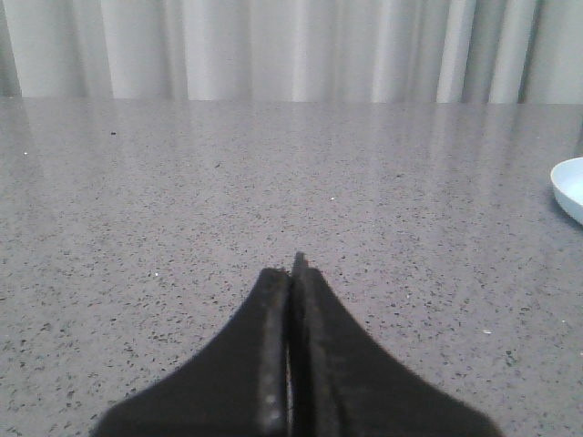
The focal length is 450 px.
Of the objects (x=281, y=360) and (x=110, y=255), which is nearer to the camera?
(x=281, y=360)

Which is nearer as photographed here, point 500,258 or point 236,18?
point 500,258

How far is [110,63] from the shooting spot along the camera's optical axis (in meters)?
0.72

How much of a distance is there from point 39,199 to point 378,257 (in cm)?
28.3

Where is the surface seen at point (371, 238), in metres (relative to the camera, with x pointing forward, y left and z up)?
(0.317, -0.056, -0.028)

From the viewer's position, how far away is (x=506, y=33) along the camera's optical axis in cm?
70.4

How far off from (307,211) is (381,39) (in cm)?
45.3

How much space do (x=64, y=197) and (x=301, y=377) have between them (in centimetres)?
35.6

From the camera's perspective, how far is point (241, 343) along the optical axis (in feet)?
0.26

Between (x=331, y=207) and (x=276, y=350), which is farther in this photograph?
(x=331, y=207)

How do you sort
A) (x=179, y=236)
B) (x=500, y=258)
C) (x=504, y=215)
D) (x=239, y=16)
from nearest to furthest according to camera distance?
(x=500, y=258) < (x=179, y=236) < (x=504, y=215) < (x=239, y=16)

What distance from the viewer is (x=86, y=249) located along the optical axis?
0.30 metres

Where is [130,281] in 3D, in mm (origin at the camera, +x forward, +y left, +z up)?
(268, 96, -50)

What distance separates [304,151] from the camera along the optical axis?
500mm

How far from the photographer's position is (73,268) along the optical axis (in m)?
0.28

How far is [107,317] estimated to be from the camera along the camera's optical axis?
23.8cm

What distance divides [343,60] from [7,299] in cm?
61.8

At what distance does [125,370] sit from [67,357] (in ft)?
0.10

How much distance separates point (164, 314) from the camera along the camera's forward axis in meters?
0.24

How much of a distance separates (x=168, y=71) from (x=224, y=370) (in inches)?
29.71

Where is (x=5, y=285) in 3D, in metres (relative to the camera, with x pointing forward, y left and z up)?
(0.265, 0.168, -0.051)

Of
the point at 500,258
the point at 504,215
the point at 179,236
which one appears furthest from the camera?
the point at 504,215

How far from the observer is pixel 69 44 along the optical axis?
0.73 m
